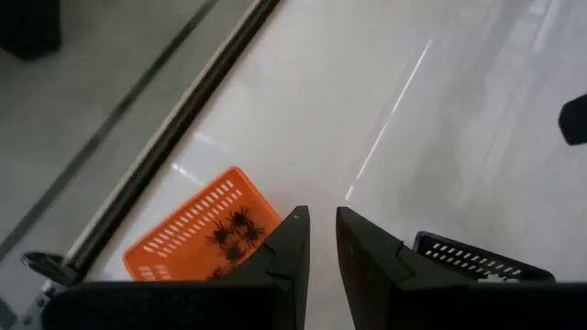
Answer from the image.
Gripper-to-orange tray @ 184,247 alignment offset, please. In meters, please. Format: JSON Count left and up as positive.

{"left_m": 0.143, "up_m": -0.153}

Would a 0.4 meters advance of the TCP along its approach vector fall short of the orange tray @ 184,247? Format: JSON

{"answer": false}

